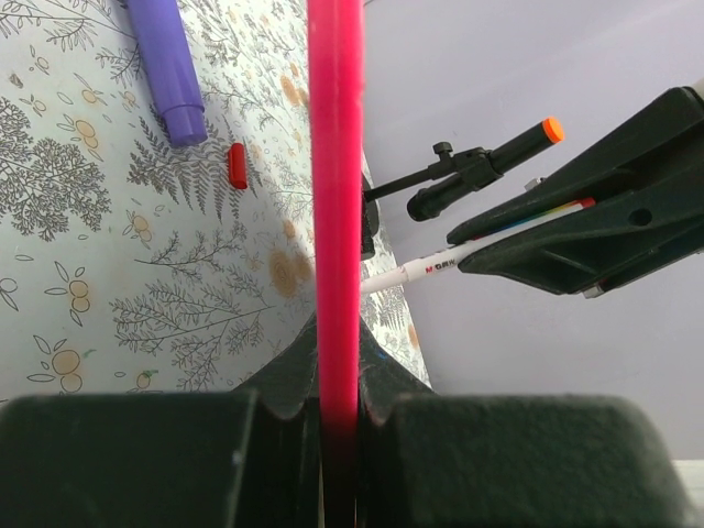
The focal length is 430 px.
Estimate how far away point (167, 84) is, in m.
0.290
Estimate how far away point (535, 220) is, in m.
0.212
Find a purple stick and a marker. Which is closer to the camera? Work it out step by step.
Purple stick: at (157, 24), depth ≈ 28.9 cm
Marker: at (446, 259), depth ≈ 21.3 cm
Compare the depths: 21.3 < 28.9
Closer: marker
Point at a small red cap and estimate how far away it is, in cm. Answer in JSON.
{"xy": [235, 156], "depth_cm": 36.4}
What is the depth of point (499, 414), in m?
0.034
